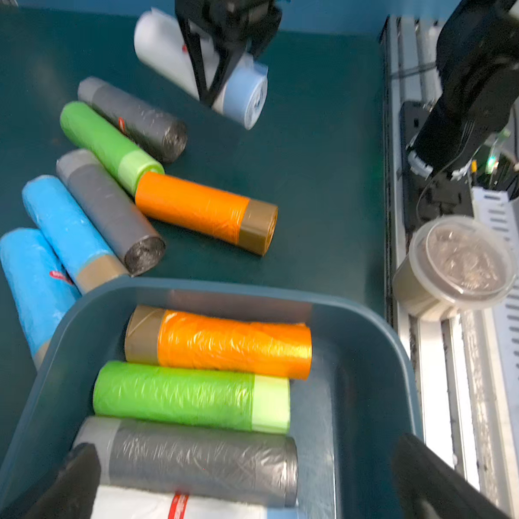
Whats the length of the orange roll at (x=175, y=339)
Options: 20 in | 6 in | 39 in | 11 in
=> 6 in
Measure the orange roll at (x=175, y=339) to the dark grey roll at (x=149, y=126), straight line.
Options: 10 in | 5 in
=> 10 in
Which is nearer in depth, the dark grey roll at (x=149, y=126) or the green roll at (x=190, y=397)?
Options: the dark grey roll | the green roll
=> the green roll
How long is the green roll at (x=190, y=397) from one end to the other?
Options: 3 in | 6 in | 11 in | 2 in
=> 6 in
